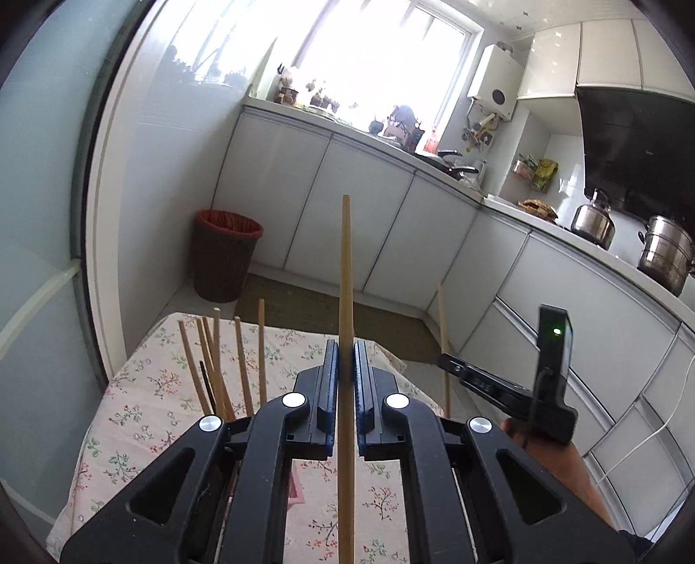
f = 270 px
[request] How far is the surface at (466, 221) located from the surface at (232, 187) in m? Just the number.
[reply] 1.11
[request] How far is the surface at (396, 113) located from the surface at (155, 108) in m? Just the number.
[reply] 1.23
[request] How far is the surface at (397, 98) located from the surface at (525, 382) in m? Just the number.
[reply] 1.78
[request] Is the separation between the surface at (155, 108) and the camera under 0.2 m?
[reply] No
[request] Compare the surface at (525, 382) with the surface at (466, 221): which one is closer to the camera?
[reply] surface at (525, 382)
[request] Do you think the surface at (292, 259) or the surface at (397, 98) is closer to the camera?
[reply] surface at (292, 259)
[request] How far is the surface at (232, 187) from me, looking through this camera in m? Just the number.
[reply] 1.01
